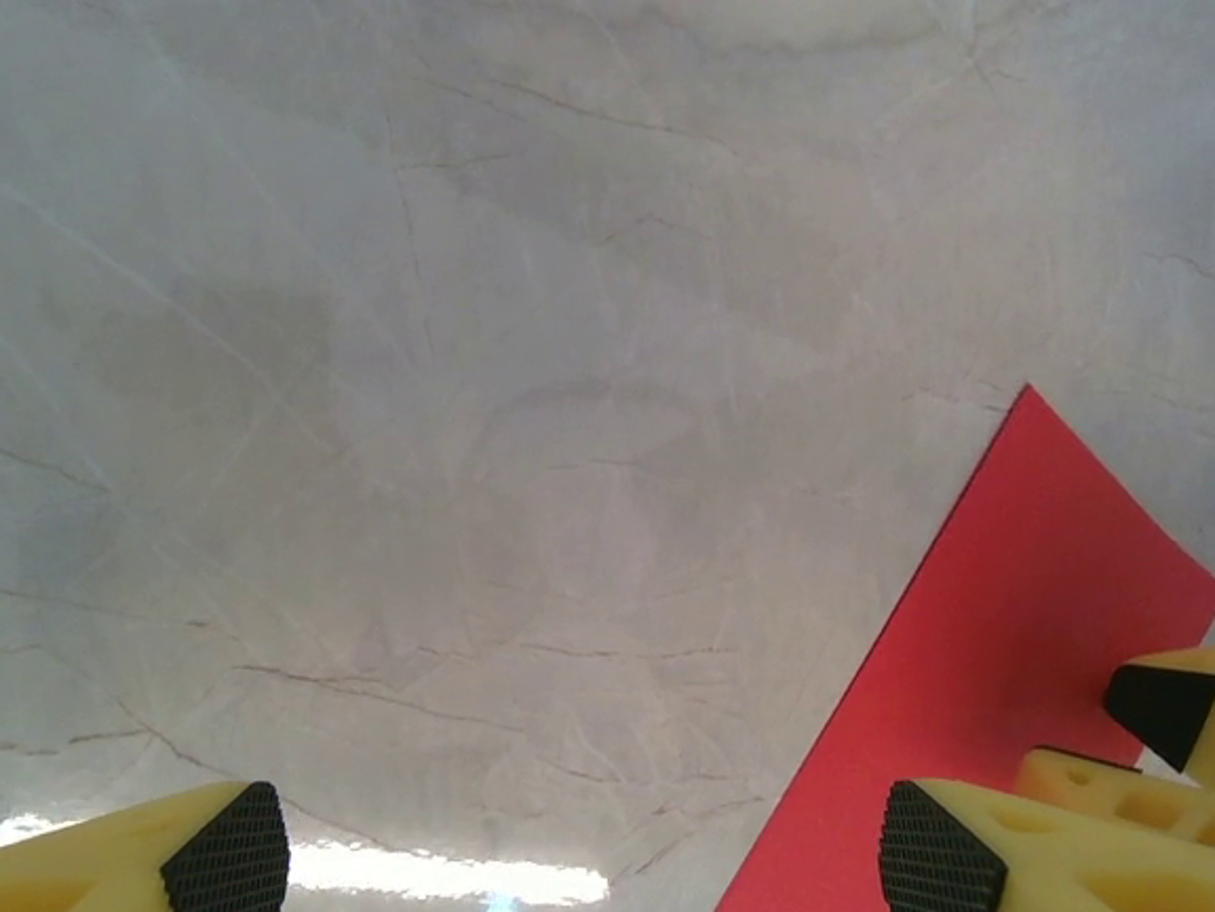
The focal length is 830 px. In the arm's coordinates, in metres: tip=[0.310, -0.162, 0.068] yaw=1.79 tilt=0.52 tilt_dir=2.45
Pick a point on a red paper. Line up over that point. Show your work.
Red paper: at (1047, 581)
Where the gripper would land: (452, 681)
Offset right in the picture: about 0.141 m
Offset up in the picture: about 0.003 m
Picture right, in the arm's axes = (cos(yaw), sin(yaw)) = (cos(1.79), sin(1.79)) = (-0.217, 0.976)
Picture up, in the arm's axes = (-sin(yaw), cos(yaw)) = (-0.976, -0.217)
Move = offset right * picture right + offset up * picture up = 0.141 * (-0.217, 0.976) + 0.003 * (-0.976, -0.217) = (-0.034, 0.137) m
New position = tip + move = (0.310, -0.162) + (-0.034, 0.137) = (0.276, -0.025) m
Distance to move = sqrt((-0.034)^2 + 0.137^2) = 0.141 m
Lined up to begin with (within 0.02 m)? 0.141 >= 0.02, so no
